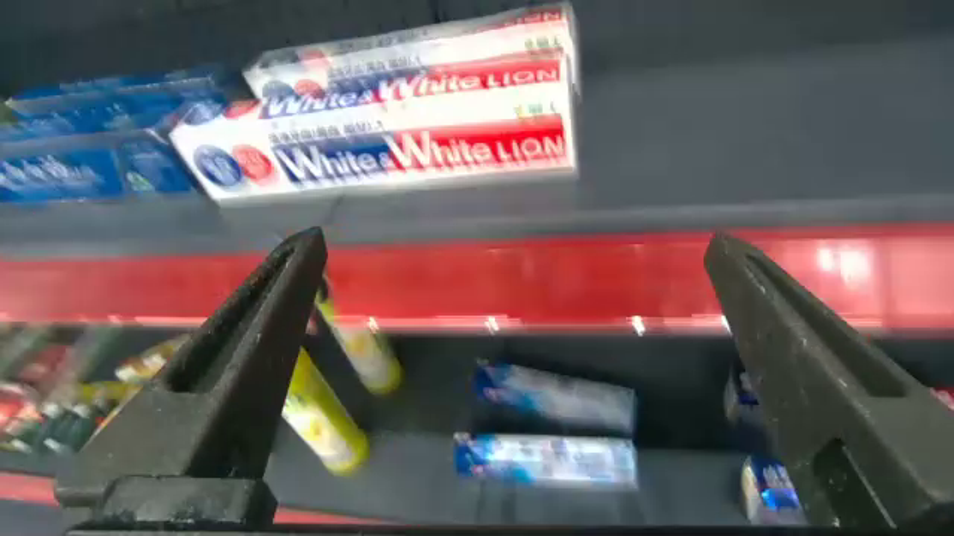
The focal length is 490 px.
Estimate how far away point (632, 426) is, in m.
0.534
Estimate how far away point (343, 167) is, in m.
0.250
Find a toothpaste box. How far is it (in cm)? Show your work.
Pixel: (465, 121)
Edge pixels: (368, 90), (377, 186)
Apparent size = √((377 - 368)² + (186 - 90)²) = 96 px
Actual size ≈ 4.7 cm
Depth = focal length × actual size / apparent size = 490 × 4.7 / 96 = 24.0 cm
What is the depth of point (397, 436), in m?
0.622
